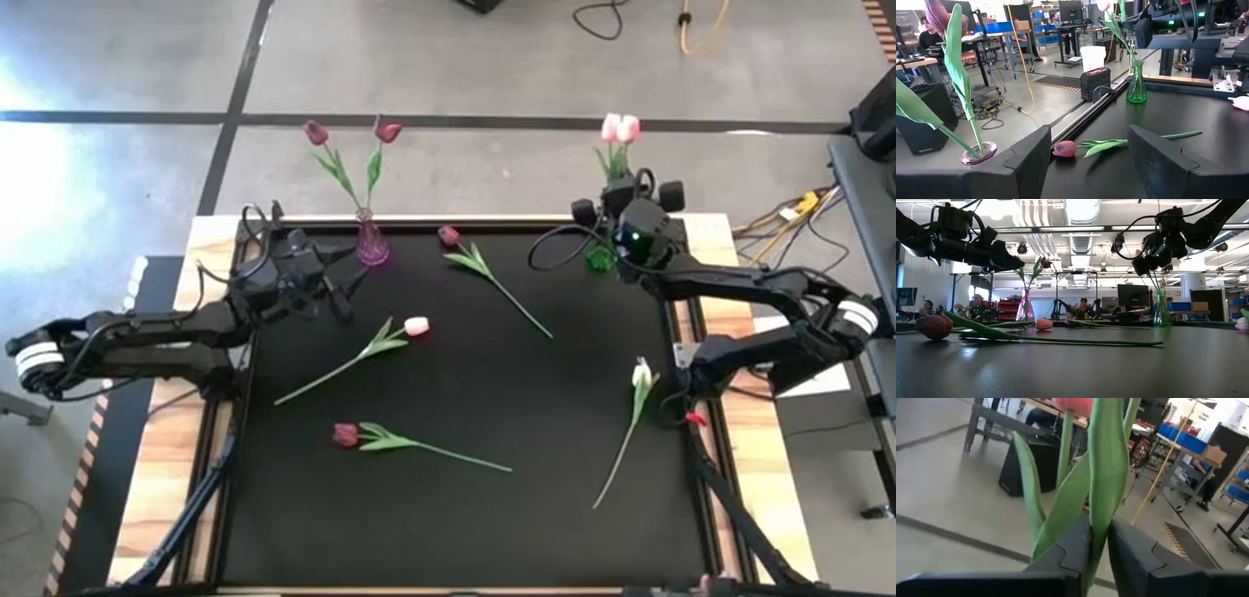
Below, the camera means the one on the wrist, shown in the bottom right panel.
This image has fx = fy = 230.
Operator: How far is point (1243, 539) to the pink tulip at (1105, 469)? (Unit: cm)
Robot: 410.7 centimetres.
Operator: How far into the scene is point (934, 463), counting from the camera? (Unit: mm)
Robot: 2095 millimetres.
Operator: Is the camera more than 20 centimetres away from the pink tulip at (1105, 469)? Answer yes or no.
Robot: No.
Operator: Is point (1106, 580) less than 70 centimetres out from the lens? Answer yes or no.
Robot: No.
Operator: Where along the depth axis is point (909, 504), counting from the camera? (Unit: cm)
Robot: 157.0 centimetres.
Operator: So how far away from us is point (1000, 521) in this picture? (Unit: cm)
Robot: 178.3 centimetres.
